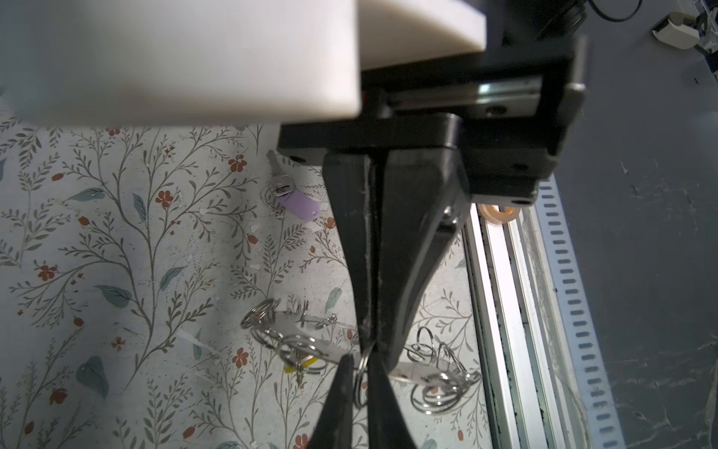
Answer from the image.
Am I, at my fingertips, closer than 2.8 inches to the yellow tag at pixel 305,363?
No.
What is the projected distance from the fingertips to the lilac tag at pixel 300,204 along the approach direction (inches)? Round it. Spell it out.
Seven inches.
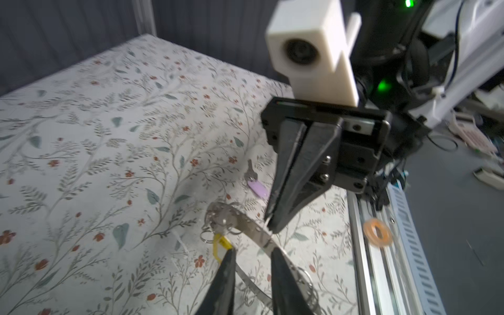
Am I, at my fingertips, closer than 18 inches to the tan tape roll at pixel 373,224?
Yes.
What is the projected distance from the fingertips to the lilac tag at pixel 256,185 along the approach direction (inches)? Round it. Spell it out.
Nine inches.
